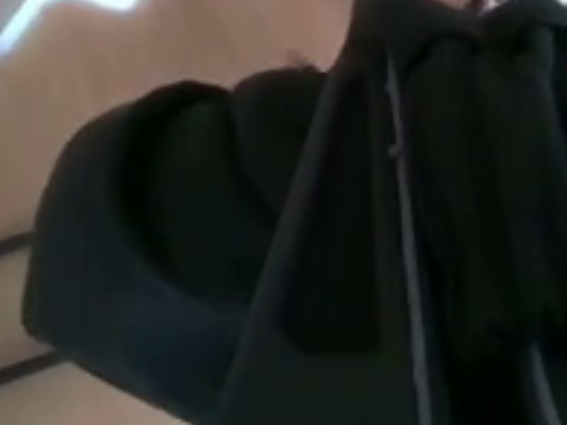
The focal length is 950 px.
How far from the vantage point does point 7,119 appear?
1.39 metres

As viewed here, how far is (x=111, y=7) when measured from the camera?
142.9 centimetres

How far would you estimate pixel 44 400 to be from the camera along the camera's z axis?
131.1 centimetres

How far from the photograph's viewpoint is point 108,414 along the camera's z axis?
131.2 cm

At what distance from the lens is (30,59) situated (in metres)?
1.41
